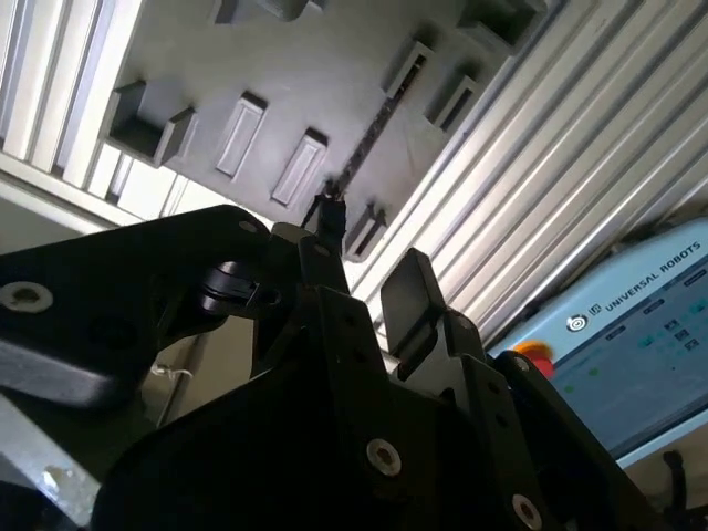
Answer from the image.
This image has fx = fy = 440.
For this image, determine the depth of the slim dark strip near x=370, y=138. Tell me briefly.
30.2cm or so.
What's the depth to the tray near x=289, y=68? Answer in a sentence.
It's 27.8cm away.
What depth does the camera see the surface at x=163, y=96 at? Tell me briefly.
About 28.6cm from the camera.
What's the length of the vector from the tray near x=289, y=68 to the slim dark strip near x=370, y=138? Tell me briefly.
Roughly 6.9cm.
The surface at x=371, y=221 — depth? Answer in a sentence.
The camera is 31.3cm from the surface at x=371, y=221.
